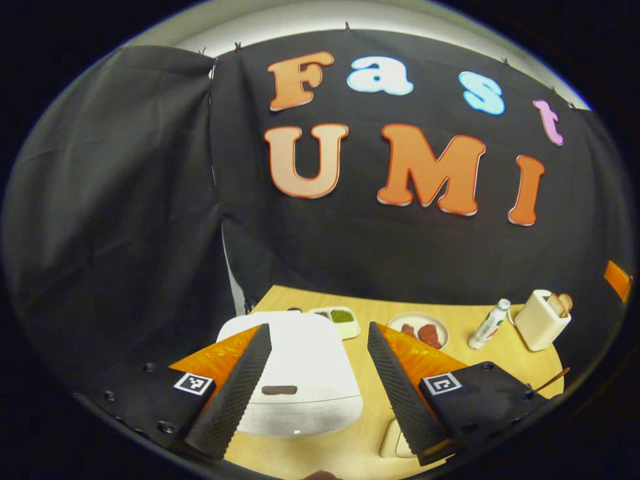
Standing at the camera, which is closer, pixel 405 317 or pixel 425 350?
pixel 425 350

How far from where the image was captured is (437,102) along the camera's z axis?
47.0cm

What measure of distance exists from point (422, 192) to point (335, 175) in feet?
0.958

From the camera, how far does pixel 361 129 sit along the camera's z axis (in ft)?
1.946

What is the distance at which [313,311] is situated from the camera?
0.671 meters

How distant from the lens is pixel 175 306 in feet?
2.277

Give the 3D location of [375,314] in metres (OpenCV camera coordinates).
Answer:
(0.189, 0.286, 0.667)

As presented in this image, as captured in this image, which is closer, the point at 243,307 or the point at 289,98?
the point at 289,98

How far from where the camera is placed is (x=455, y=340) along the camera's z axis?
0.495 metres

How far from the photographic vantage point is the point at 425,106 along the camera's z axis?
490 millimetres

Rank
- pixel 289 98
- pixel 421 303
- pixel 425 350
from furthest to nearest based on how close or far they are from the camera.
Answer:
1. pixel 421 303
2. pixel 289 98
3. pixel 425 350

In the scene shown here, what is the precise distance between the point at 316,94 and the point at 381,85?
227 millimetres

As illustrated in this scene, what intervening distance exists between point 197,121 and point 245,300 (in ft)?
3.543

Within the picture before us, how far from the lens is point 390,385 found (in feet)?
0.283

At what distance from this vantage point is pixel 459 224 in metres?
0.594

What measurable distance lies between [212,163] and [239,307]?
2.943 ft

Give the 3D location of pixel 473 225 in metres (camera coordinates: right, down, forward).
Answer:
(0.507, -0.056, 0.576)

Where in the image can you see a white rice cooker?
(299, 373)
